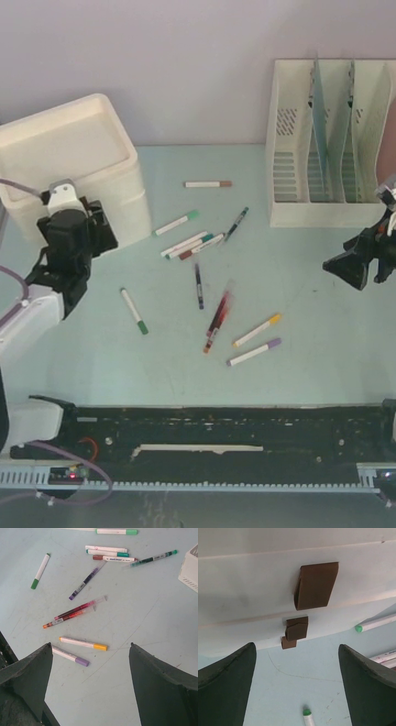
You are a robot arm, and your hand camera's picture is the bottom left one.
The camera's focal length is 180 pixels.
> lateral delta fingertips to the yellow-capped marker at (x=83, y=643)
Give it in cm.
2.0 cm left.
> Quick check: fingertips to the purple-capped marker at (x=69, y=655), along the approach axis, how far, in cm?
13.2 cm.
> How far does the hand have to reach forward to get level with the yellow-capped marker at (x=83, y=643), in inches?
6.1 in.
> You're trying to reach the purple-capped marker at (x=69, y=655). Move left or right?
Left.
